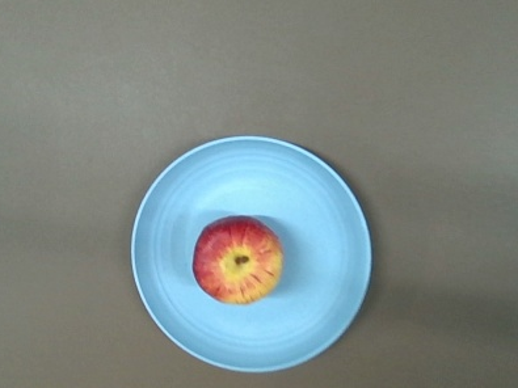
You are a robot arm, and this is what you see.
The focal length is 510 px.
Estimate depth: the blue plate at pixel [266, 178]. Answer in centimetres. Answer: The blue plate at pixel [266, 178] sits about 42.4 cm away.
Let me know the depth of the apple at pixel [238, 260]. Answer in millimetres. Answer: 381 mm.
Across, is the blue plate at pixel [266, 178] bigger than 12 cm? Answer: yep
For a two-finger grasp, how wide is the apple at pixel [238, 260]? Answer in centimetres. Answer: That'd be about 6.7 cm.
